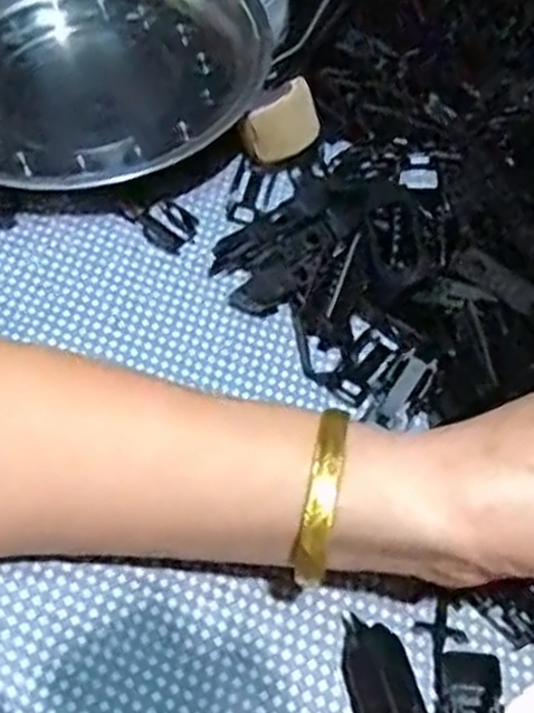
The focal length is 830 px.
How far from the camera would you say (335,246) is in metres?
0.372

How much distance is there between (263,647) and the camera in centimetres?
28.5

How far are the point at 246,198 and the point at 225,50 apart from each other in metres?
0.087

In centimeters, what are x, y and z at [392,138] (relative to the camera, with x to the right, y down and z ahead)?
(6.2, -10.8, 42.6)

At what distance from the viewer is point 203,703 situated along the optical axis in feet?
0.889

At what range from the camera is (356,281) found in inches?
14.10

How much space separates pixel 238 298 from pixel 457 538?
0.178 meters

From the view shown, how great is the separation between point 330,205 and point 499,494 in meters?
0.209

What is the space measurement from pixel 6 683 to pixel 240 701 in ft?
0.262

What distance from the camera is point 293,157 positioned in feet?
1.378

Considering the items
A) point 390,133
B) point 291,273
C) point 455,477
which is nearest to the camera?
point 455,477

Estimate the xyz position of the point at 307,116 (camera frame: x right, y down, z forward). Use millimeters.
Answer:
(19, -114, 410)

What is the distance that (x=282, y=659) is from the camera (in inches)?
11.16

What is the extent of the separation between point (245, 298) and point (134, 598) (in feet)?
0.471

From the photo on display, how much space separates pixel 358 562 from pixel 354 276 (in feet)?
0.502

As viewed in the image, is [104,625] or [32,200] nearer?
[104,625]

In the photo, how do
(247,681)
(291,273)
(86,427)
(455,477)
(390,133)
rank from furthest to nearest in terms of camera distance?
1. (390,133)
2. (291,273)
3. (247,681)
4. (86,427)
5. (455,477)

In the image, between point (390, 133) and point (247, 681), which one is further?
point (390, 133)

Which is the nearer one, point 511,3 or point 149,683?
point 149,683

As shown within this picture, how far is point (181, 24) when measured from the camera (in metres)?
0.463

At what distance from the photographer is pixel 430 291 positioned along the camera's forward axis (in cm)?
34.7

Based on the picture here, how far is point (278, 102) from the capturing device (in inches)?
16.07

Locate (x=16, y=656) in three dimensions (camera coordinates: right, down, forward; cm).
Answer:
(-8.6, 10.3, 27.2)
